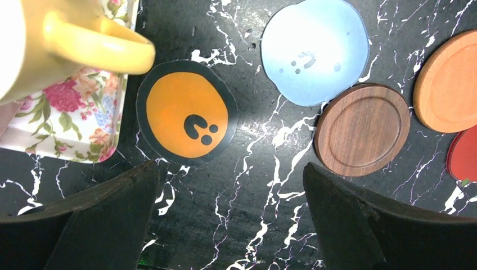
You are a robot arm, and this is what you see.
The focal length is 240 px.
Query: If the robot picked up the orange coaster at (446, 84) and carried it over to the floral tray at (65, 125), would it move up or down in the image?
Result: down
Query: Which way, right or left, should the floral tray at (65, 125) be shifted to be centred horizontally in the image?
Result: right
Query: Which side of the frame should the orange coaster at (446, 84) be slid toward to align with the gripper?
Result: left
